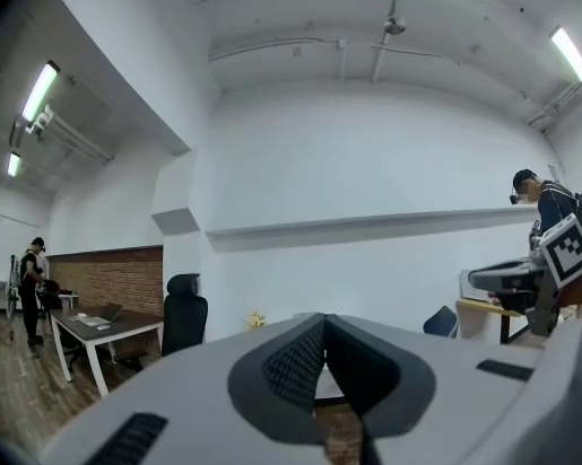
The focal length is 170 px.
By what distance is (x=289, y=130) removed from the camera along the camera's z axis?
1.362 metres

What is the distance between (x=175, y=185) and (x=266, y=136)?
84.0 cm

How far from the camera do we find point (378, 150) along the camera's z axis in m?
1.197

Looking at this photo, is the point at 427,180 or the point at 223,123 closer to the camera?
the point at 427,180

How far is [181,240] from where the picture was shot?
1.269 meters

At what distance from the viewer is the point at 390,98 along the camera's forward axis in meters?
1.304

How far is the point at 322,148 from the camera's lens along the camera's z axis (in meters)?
1.273

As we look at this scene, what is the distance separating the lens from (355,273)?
3.917ft

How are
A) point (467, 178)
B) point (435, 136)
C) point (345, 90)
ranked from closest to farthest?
1. point (467, 178)
2. point (435, 136)
3. point (345, 90)

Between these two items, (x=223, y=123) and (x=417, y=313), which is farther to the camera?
(x=223, y=123)

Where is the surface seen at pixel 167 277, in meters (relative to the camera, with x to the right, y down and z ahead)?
(-0.989, 0.348, 1.225)

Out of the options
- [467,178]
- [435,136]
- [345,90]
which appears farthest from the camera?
[345,90]

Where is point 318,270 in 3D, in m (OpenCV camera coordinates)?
(0.199, 0.285, 1.244)

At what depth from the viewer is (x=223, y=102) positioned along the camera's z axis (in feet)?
5.267

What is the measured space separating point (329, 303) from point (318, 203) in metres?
0.735

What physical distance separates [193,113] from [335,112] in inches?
49.11

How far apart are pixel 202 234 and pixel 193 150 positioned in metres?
0.687

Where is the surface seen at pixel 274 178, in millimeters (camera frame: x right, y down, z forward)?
(-134, -408, 1276)

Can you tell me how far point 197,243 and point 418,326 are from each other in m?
1.842

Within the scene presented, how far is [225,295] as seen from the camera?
1.312 metres

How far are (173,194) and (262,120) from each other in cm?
100.7

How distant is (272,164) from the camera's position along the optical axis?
1307mm

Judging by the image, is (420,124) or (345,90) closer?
(420,124)
